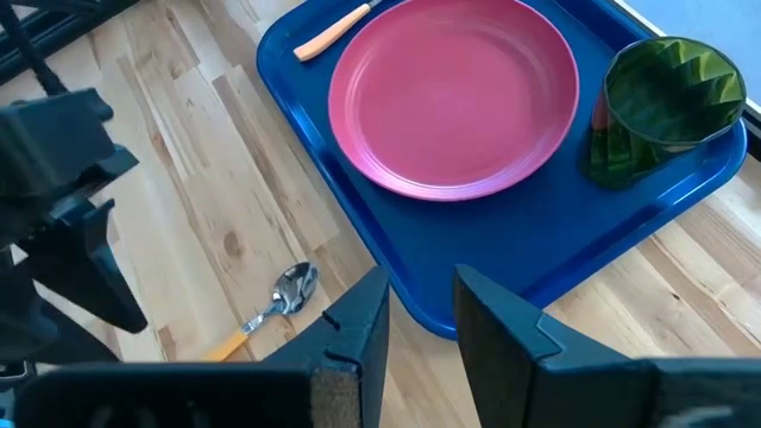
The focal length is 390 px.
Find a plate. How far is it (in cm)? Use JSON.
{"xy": [453, 99], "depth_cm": 41.9}
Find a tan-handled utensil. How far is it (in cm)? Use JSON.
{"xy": [310, 49], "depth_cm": 47.2}
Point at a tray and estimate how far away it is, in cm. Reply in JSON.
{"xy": [540, 245], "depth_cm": 36.4}
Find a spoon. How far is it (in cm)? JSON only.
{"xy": [297, 281], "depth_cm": 39.1}
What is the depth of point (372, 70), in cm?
43.8
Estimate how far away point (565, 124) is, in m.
0.357
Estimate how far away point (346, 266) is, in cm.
39.3
